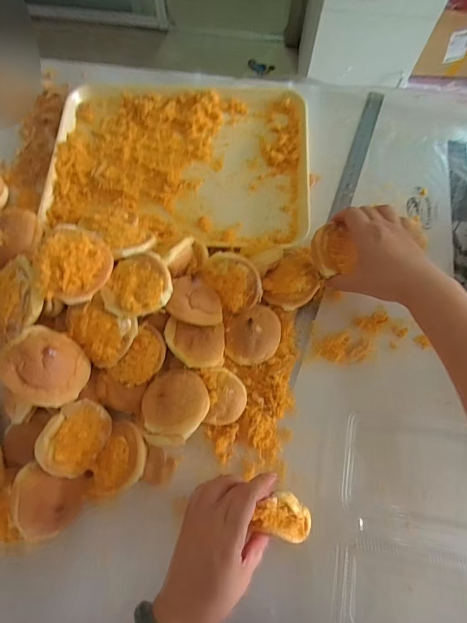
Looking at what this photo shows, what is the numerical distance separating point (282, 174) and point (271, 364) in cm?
29.2

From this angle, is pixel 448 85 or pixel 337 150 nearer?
pixel 337 150

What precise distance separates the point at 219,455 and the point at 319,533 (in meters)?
0.142

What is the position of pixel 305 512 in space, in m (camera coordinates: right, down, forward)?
(0.078, 0.219, 0.406)

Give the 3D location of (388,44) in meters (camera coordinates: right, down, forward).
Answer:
(0.559, -0.963, 1.346)

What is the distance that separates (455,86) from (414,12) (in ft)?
1.791

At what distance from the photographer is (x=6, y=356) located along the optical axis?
1.202ft

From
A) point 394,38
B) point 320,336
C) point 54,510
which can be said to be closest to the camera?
point 54,510

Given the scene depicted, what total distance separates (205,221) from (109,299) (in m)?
0.206

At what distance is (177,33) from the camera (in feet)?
6.806

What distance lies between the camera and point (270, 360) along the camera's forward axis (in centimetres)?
47.3

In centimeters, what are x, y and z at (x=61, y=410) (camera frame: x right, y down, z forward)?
(-17.8, 10.2, 38.7)

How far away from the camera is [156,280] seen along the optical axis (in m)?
0.408

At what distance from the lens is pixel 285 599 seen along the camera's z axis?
15.89 inches

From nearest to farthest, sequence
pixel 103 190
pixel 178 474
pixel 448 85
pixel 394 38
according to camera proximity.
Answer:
pixel 178 474, pixel 103 190, pixel 394 38, pixel 448 85

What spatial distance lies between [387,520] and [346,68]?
156.5cm

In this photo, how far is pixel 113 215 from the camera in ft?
1.648

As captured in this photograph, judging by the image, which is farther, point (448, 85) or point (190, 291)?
point (448, 85)

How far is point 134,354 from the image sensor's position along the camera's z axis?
0.417 m

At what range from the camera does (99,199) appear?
0.559 metres

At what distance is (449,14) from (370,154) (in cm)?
126.6

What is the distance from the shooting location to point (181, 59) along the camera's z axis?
7.031 feet
